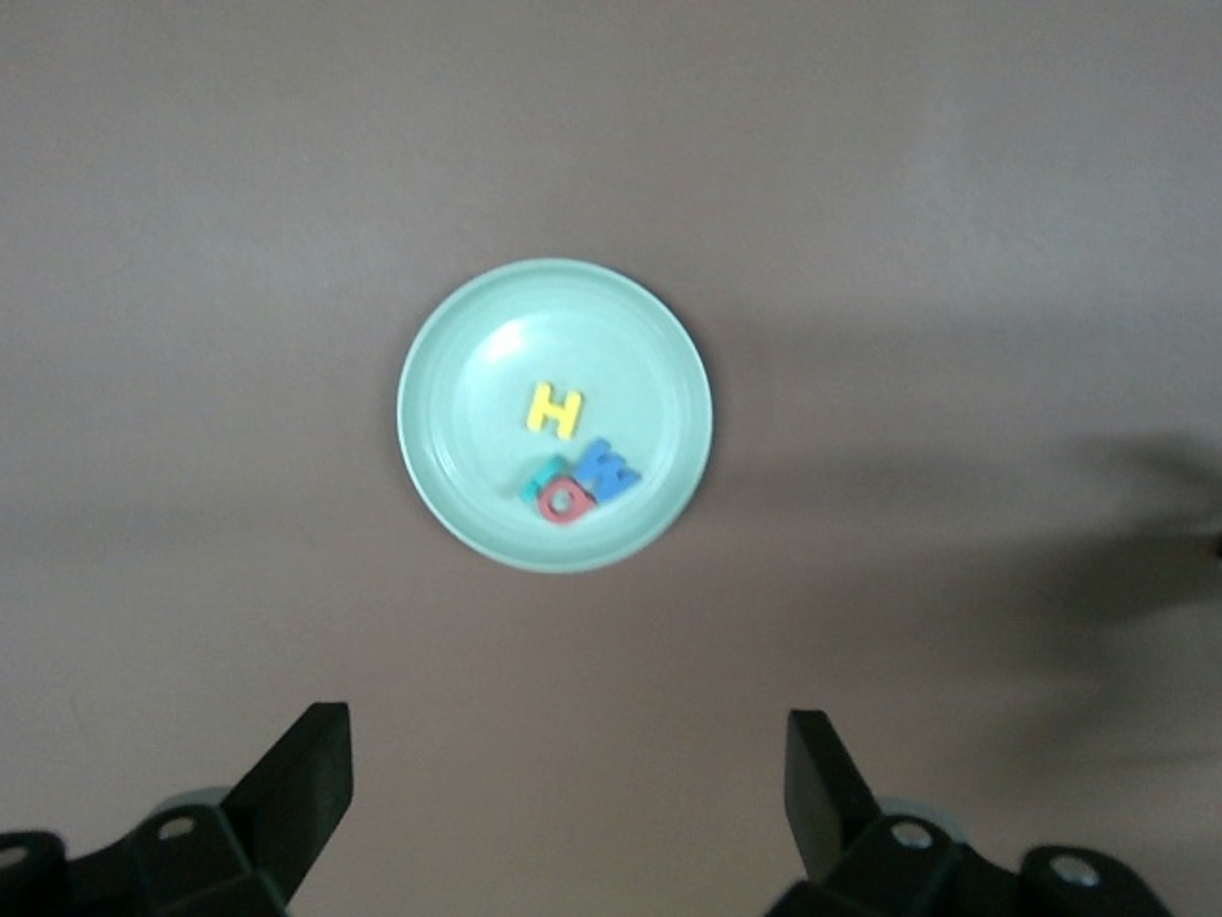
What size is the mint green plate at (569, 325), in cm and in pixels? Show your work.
True size ≈ 20.1 cm
Opposite edges: (554, 260), (554, 572)
Size in the image = 572 - 260 = 312 px
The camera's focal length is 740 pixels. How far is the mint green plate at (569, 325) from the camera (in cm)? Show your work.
Depth = focal length * true size / size in the image = 740 * 20.1 / 312 = 47.7 cm
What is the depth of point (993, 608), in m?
0.54
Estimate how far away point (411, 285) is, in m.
0.47
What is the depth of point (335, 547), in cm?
51.1
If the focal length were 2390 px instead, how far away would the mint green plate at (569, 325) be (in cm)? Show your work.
Depth = focal length * true size / size in the image = 2390 * 20.1 / 312 = 154.0 cm
